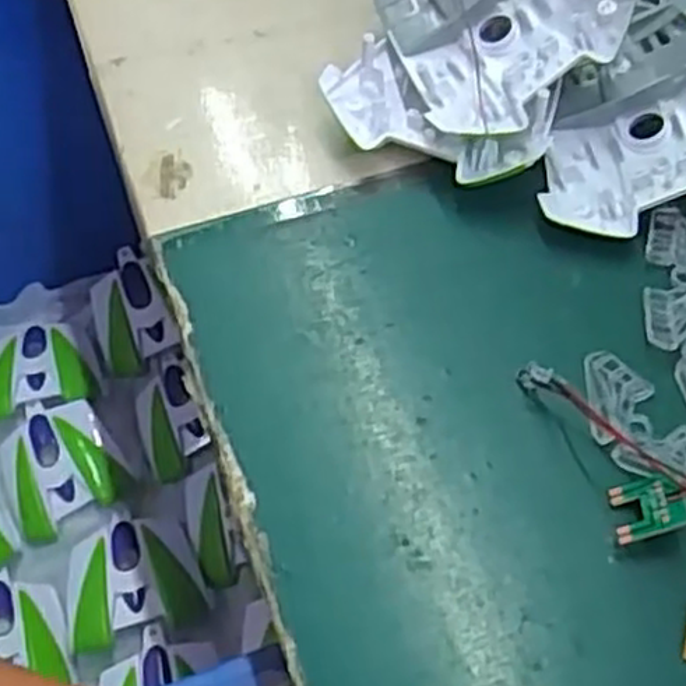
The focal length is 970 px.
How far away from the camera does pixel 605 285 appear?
1.288 ft

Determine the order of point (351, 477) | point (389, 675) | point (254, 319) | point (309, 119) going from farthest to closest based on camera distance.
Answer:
point (309, 119), point (254, 319), point (351, 477), point (389, 675)

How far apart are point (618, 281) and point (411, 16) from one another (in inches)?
6.49

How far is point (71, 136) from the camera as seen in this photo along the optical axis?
721 mm

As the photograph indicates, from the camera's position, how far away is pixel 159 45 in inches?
18.78

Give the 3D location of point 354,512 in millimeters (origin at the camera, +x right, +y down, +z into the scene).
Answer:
(4, 60, 347)

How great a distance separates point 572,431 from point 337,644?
0.382 feet

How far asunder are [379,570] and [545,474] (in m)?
0.071

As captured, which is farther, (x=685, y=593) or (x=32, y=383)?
(x=32, y=383)

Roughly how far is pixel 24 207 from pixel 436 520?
53.2 centimetres

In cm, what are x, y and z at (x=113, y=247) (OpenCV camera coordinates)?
(-18.9, -7.9, 81.7)

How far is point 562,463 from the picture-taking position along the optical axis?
354 millimetres

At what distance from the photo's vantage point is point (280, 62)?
0.467 metres

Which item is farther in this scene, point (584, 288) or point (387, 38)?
point (387, 38)

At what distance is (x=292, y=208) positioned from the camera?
0.421 m

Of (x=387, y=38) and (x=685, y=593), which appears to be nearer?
(x=685, y=593)

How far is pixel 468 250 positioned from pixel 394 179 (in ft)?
0.163

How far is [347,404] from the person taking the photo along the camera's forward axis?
370 mm

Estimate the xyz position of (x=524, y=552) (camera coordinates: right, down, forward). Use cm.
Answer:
(6.4, 7.3, 33.7)

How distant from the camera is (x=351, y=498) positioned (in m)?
0.349

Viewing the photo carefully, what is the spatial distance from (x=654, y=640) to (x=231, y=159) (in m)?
0.265

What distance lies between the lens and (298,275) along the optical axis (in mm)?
402

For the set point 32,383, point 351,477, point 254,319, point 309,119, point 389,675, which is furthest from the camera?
point 32,383
